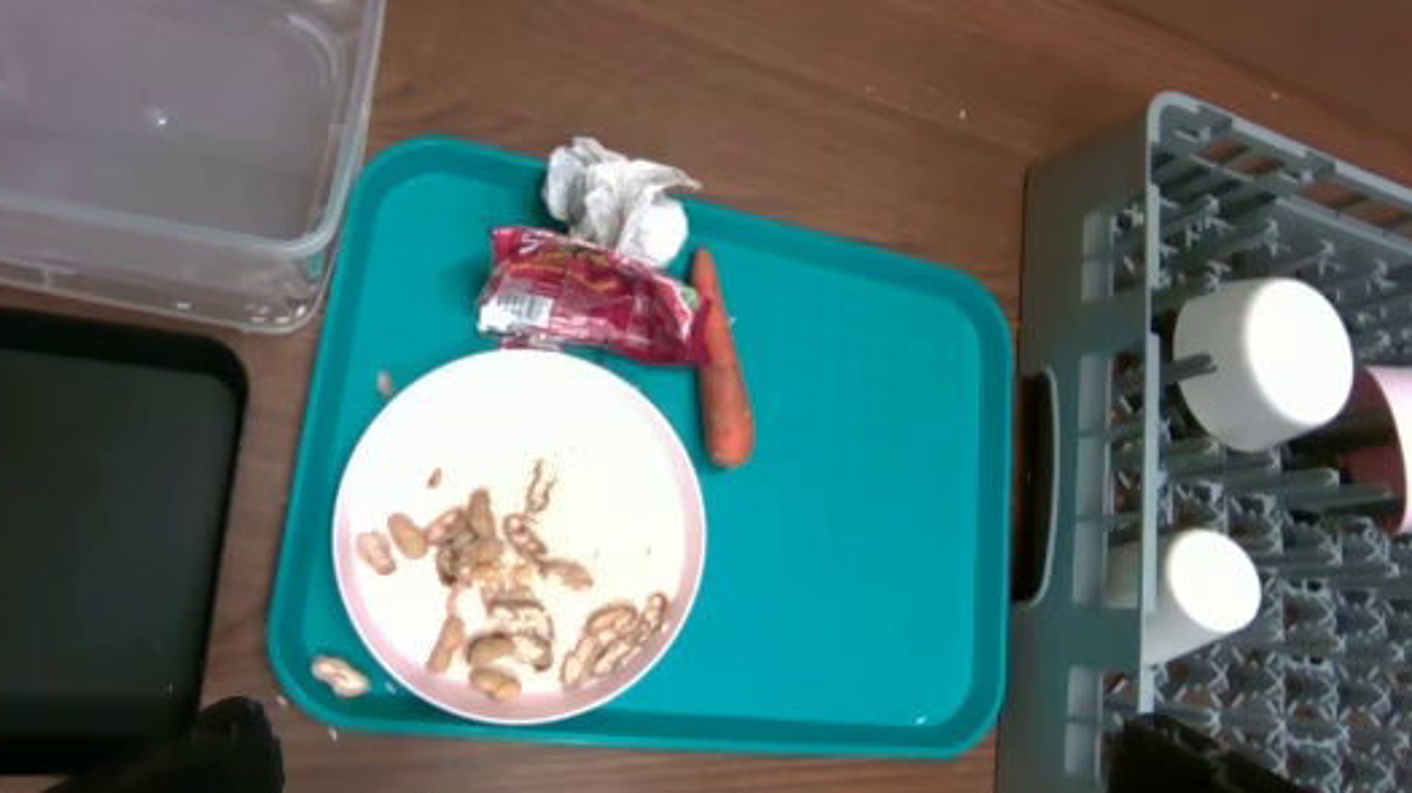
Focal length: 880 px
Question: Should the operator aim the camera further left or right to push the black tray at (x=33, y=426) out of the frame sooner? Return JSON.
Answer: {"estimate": "right"}

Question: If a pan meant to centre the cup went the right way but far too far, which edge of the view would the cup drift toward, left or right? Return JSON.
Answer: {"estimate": "left"}

